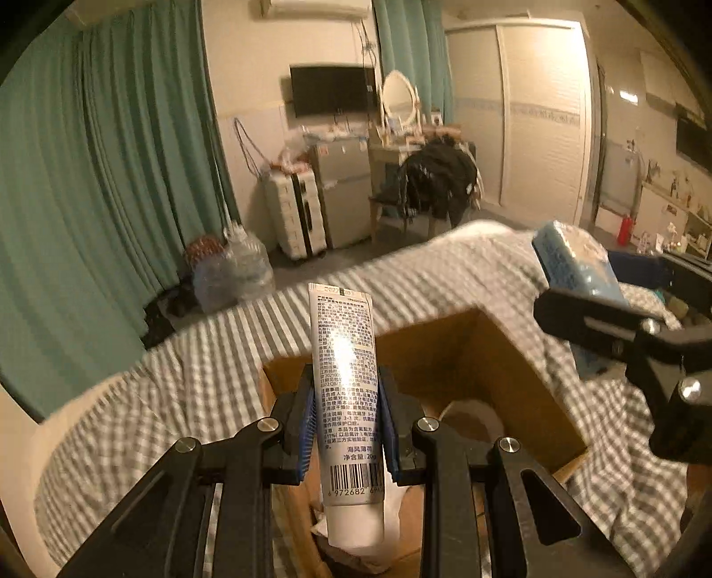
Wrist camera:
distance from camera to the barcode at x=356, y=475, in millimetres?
Around 80 mm.

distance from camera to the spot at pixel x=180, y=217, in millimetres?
Around 1691 mm.

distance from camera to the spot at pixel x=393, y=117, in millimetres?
Around 1876 mm.

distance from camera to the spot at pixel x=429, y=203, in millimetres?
Around 1275 mm.

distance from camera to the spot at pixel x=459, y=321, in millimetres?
Around 250 mm.

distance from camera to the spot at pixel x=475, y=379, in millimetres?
Around 267 mm.

